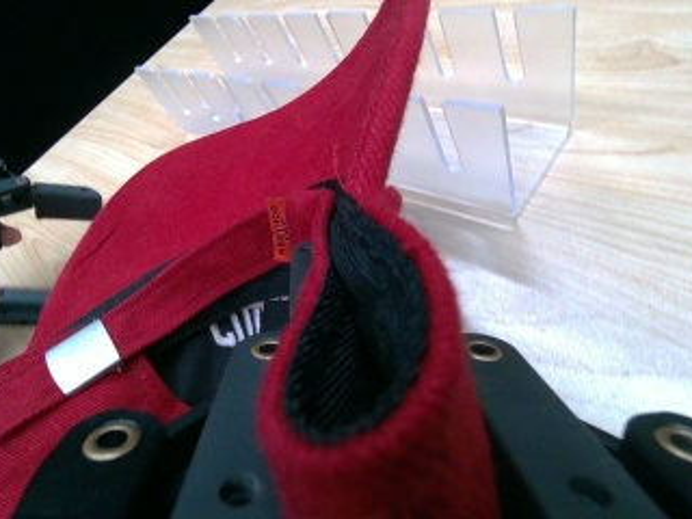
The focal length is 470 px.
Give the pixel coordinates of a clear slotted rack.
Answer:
(459, 120)

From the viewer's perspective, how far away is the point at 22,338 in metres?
0.307

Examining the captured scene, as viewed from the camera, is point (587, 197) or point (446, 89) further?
point (446, 89)

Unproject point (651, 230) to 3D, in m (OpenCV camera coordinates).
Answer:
(0.129, -0.012, 0.208)

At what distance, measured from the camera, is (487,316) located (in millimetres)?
208

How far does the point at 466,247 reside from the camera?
233 mm

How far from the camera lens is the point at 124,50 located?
737 millimetres

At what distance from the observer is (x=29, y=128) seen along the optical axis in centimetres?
69.2

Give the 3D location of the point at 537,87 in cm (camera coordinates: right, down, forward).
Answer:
(9.7, -8.8, 24.6)

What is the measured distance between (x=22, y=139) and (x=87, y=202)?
50.9cm

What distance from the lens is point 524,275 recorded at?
0.704 feet

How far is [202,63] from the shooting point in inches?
18.65

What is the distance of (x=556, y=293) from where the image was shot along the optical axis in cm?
20.5

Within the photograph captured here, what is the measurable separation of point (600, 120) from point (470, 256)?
0.339 feet

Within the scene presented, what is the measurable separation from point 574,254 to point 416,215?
0.078 metres

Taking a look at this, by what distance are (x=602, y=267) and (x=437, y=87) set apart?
0.144 metres

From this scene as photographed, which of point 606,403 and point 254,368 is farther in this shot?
point 606,403

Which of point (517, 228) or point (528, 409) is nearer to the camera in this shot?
point (528, 409)
